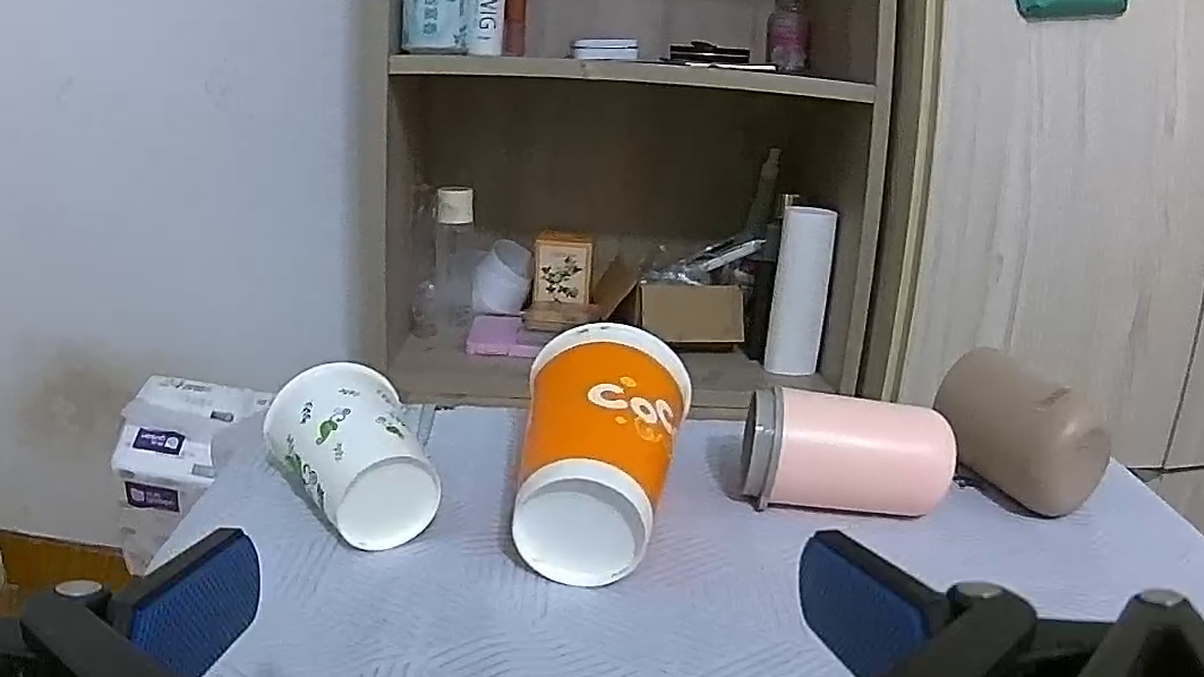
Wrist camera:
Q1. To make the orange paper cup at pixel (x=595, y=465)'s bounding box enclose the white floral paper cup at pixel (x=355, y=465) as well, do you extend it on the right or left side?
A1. left

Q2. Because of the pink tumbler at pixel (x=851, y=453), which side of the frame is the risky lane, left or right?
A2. right

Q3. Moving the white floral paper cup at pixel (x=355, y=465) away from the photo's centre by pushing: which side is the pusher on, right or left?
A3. right

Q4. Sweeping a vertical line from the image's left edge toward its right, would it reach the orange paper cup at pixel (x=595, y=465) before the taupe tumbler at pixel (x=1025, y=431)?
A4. yes

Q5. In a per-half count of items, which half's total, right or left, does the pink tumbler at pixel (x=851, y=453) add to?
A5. right

